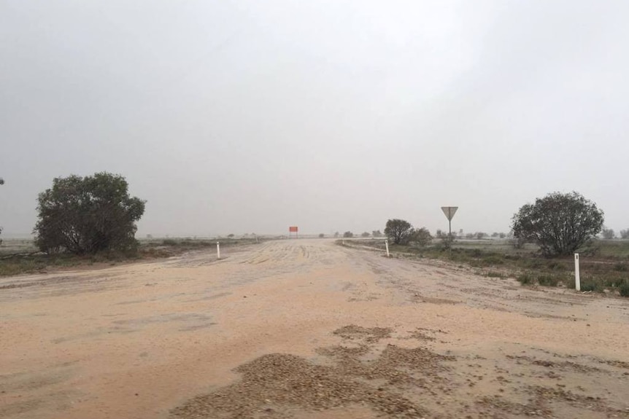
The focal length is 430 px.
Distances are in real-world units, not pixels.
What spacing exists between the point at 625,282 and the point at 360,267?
9994 millimetres

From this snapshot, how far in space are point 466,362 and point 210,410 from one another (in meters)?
3.33

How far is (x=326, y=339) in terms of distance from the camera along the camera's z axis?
22.0 ft

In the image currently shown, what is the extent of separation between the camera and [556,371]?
522 centimetres

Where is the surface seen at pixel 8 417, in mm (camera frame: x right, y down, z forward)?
(-2685, 1824, 3777)

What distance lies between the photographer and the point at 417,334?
7070 mm

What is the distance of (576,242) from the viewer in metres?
30.8

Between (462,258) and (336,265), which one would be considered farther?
(462,258)

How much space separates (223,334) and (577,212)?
101 feet

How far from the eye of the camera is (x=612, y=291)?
522 inches

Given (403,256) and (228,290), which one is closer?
(228,290)

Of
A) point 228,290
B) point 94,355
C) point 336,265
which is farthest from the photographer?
point 336,265

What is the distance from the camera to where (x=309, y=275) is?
16.1 meters

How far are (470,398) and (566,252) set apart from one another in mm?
31400

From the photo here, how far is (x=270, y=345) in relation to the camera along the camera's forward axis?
250 inches

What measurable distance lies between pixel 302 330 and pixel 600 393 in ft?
13.9

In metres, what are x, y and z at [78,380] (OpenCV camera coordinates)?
(-2.61, 1.88, 4.75)

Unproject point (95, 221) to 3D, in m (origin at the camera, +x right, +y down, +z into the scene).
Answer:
(-15.26, 0.82, 30.08)

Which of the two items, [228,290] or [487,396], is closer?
[487,396]

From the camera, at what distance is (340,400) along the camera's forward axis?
13.7 ft

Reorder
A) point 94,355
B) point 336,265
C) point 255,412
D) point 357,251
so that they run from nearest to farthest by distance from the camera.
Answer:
point 255,412 < point 94,355 < point 336,265 < point 357,251

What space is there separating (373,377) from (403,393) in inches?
20.8

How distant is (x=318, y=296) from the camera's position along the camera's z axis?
36.4 feet
